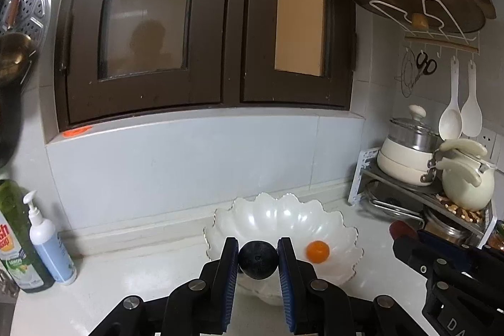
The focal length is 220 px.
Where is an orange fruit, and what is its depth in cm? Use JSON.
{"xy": [317, 252], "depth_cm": 38.7}
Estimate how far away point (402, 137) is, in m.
0.437
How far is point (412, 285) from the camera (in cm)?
33.5
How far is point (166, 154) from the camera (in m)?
0.378
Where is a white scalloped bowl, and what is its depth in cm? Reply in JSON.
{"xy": [281, 211], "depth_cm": 49.5}
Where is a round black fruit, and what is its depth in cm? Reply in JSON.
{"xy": [258, 261], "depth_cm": 11.1}
